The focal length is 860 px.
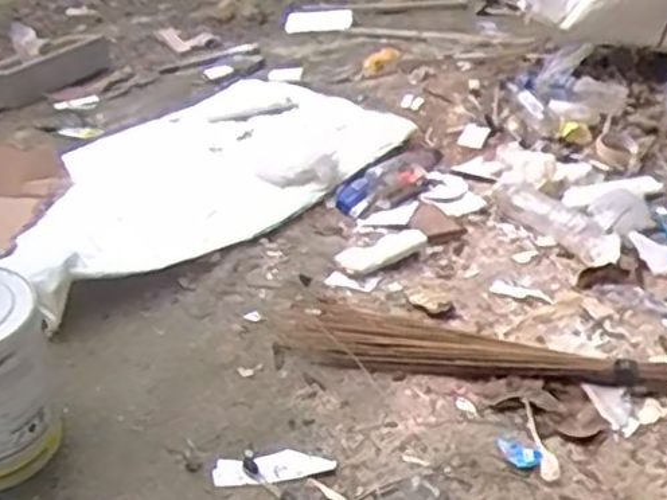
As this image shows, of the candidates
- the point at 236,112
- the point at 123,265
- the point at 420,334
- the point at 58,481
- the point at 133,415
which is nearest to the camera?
the point at 58,481

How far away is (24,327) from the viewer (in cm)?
93.9

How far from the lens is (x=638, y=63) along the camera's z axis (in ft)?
6.56

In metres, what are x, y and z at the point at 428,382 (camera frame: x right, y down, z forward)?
(0.127, 0.178, 1.165)

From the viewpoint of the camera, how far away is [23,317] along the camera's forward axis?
0.95 metres

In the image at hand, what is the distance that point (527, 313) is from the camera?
4.329ft

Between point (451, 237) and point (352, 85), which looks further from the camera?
point (352, 85)

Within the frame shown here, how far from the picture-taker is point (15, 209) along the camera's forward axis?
172.9 cm

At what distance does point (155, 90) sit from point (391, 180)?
3.924 feet

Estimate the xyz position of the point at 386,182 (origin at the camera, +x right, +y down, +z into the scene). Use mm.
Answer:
(101, -129, 1648)

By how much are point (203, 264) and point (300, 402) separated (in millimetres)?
383

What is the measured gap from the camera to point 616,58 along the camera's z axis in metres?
2.01

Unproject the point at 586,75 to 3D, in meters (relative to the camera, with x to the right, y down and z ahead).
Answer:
(0.564, -0.388, 1.955)

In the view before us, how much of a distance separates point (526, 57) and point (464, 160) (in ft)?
1.37

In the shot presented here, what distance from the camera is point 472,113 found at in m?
1.88

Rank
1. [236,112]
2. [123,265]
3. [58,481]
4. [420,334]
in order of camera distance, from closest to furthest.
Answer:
1. [58,481]
2. [420,334]
3. [123,265]
4. [236,112]

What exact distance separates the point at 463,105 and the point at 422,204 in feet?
1.35

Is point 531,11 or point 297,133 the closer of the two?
point 297,133

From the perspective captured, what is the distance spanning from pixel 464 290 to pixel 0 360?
0.73 m

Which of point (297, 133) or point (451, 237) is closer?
point (451, 237)

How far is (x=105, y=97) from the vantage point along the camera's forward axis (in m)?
2.53

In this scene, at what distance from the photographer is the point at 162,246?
146.1 cm

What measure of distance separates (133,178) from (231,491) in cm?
88.7
